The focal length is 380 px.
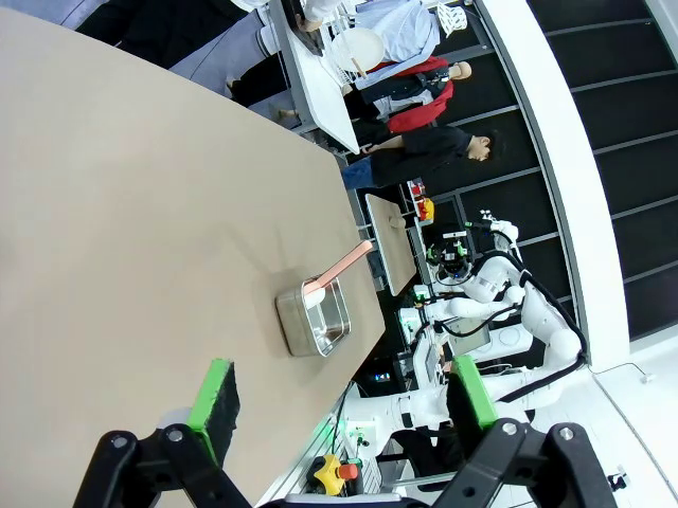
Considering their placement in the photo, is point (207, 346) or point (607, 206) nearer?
point (207, 346)

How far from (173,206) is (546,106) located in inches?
170.86

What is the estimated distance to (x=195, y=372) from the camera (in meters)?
0.39

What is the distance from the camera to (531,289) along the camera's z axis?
1.07 m

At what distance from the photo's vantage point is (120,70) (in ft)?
1.25

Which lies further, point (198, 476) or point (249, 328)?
point (249, 328)

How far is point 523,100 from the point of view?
3.74 metres

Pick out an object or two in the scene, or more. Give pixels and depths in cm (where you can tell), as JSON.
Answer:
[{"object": "pan", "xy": [313, 323]}, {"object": "table", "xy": [128, 212], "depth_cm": 36.2}]

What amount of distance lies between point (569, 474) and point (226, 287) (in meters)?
0.47

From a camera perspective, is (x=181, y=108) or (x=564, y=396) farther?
(x=564, y=396)

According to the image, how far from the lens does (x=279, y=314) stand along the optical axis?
1.983 feet

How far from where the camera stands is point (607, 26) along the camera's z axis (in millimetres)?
3215

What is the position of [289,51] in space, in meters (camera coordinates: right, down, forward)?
(-0.167, -0.724, 1.194)

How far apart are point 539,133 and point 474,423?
441.4cm

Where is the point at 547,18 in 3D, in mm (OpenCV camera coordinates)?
(2495, -2884, 3459)

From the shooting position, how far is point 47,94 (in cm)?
27.2

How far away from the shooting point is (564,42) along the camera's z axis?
3.44 meters

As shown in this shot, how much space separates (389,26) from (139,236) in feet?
7.06
